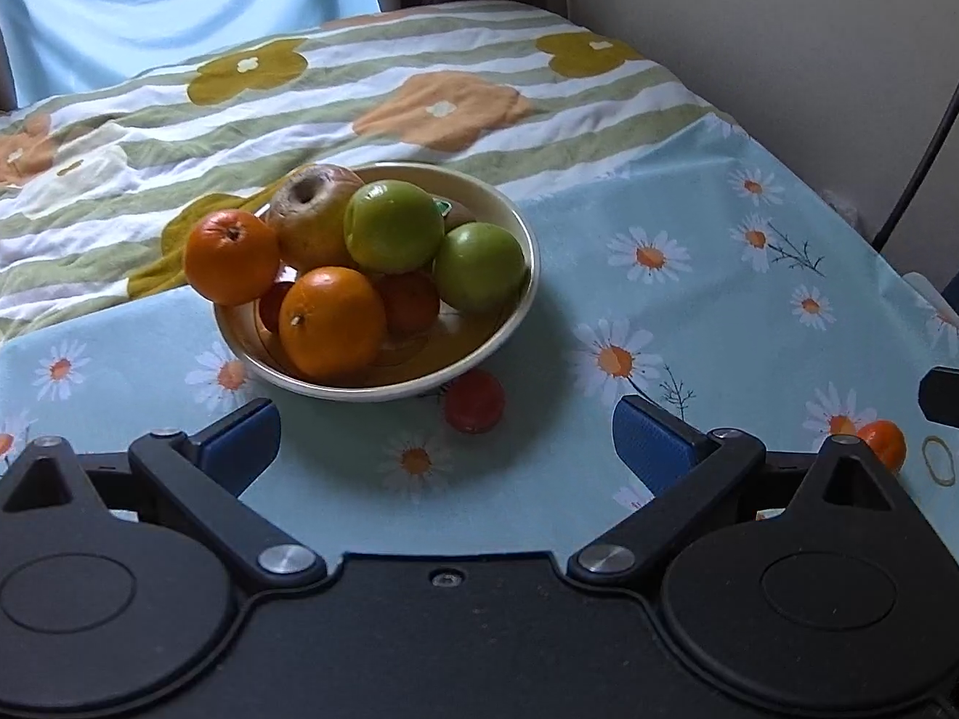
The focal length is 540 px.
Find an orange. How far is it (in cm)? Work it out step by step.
Position in the image: (332, 319)
Edge pixels: (313, 270), (350, 373)
Apparent size = √((350 − 313)² + (373 − 270)²) = 109 px
Real size ≈ 5.7 cm
Depth = focal length × real size ÷ apparent size = 540 × 5.7 ÷ 109 = 28.2 cm
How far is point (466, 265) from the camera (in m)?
0.295
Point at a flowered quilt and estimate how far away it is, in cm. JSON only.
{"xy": [54, 211], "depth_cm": 76.8}
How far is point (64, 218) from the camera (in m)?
0.754
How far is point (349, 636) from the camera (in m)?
0.049
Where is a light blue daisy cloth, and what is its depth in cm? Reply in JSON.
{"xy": [699, 283], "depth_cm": 34.7}
